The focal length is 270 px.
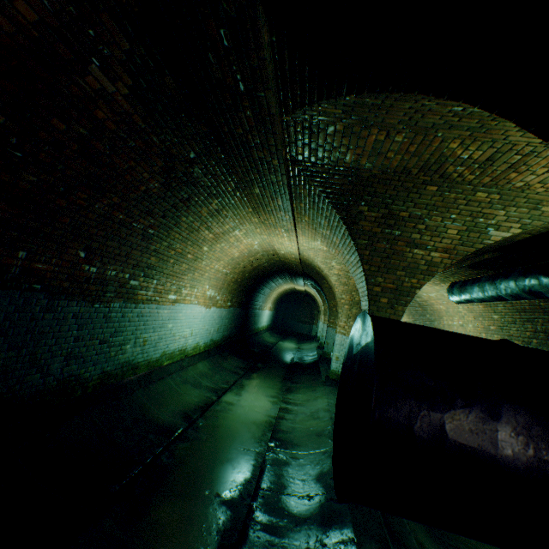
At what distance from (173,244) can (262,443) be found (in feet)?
15.1

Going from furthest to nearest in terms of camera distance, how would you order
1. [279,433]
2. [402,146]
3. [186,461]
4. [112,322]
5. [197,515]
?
[279,433] → [112,322] → [186,461] → [197,515] → [402,146]

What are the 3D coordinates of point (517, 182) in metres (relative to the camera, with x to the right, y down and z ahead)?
(2.92, -1.11, 3.29)

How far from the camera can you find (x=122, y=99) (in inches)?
112

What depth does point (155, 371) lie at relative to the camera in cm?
661

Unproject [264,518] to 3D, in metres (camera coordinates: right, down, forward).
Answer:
(-0.13, 3.13, 3.52)

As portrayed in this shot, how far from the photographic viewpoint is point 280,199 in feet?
16.6

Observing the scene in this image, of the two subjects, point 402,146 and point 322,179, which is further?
point 322,179

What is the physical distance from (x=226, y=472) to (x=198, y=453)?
66 cm

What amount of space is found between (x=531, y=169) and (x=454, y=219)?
1143 mm

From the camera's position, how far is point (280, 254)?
403 inches

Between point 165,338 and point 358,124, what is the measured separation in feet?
20.8

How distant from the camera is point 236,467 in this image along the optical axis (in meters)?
4.67

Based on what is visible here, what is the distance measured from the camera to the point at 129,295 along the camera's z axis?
17.2 ft

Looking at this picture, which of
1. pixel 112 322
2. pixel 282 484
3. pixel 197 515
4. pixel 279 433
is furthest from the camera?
pixel 279 433

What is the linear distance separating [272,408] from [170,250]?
16.8 feet

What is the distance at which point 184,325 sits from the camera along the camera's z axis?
7.94 metres

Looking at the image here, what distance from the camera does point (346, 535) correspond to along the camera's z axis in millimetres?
3127

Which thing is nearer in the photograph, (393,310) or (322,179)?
(322,179)

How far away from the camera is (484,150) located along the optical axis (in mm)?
2889

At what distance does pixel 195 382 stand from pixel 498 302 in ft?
30.2

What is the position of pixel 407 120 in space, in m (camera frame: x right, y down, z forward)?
(1.28, -1.48, 2.63)

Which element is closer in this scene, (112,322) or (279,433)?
(112,322)
